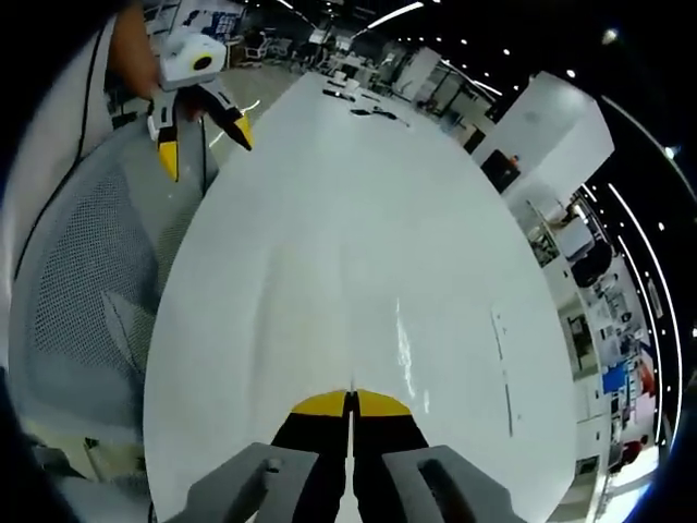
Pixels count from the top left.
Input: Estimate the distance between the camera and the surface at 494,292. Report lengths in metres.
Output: 0.480 meters.
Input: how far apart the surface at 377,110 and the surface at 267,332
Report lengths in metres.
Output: 1.061 meters.
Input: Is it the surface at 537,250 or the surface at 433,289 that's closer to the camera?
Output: The surface at 433,289.
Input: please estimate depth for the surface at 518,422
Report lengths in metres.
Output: 0.316 meters.
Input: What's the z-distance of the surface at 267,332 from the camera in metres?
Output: 0.243 meters.
